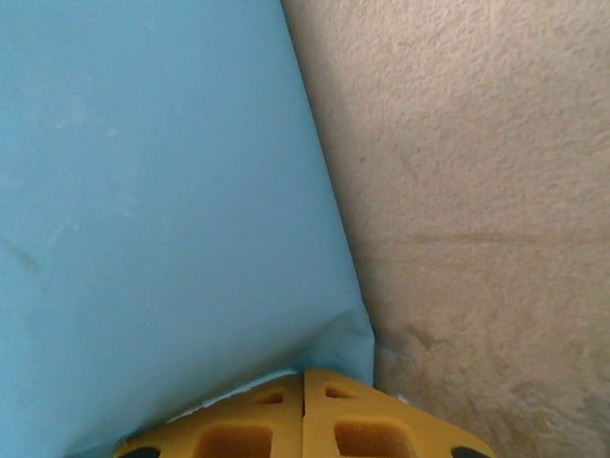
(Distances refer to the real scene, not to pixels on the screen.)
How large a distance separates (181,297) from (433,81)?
4.8 cm

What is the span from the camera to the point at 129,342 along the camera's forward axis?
0.199ft

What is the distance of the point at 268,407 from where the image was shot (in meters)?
0.076

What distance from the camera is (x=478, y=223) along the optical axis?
0.229 ft

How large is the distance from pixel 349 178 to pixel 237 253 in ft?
0.094

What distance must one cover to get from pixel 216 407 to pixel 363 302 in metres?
0.035

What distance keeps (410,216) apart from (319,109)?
0.088ft

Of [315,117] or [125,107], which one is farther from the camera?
[315,117]

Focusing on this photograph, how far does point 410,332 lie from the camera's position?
0.285 feet

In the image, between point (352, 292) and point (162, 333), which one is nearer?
point (162, 333)

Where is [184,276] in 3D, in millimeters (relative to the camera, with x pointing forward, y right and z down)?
(65, -17, 7)

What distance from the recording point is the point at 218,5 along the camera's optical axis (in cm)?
7.2

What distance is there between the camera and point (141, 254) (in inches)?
2.44

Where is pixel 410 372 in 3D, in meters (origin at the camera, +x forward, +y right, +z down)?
(0.090, 0.020, 0.027)

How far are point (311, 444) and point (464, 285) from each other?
3.4 centimetres

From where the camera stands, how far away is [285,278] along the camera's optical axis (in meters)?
0.075

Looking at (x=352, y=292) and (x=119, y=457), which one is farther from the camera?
(x=352, y=292)

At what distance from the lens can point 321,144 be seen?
0.091m

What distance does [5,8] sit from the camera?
0.055 meters

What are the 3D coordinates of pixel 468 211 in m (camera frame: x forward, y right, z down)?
(0.070, 0.025, -0.003)
